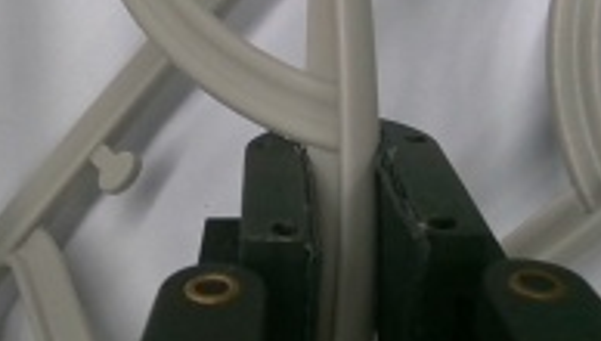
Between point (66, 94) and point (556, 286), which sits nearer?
point (556, 286)

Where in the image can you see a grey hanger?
[339,66]

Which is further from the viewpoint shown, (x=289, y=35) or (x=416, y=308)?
(x=289, y=35)

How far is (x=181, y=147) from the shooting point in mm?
153

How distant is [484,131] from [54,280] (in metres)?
0.096

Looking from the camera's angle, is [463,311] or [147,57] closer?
[463,311]

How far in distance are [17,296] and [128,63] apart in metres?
0.058

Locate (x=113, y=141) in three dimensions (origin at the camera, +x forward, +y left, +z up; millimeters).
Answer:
(147, 42, 7)

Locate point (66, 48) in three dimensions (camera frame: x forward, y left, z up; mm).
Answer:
(161, 57, 30)

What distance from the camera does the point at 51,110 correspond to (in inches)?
6.22

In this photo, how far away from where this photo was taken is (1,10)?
165 mm

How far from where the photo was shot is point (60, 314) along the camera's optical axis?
13.6cm

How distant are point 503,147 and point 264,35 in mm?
59

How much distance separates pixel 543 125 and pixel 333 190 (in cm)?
7.7

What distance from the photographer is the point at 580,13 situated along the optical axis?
12.6 centimetres

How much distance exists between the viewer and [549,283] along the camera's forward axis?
0.071m

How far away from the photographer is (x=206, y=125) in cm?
15.3

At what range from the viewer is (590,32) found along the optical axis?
0.411ft
